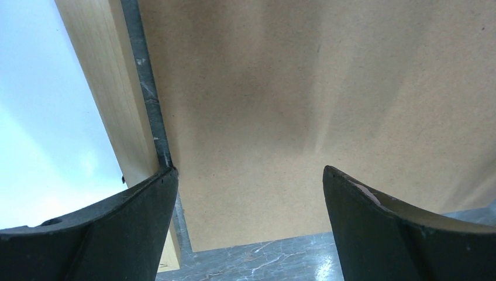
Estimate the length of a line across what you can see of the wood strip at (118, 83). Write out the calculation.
Actual size: about 2.1 cm
Edges: (92, 93), (137, 76)
Size in the image = sqrt((137 - 92)^2 + (93 - 76)^2) = 48 px
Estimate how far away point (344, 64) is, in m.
0.126
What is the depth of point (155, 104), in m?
0.121
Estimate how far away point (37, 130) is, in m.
0.117
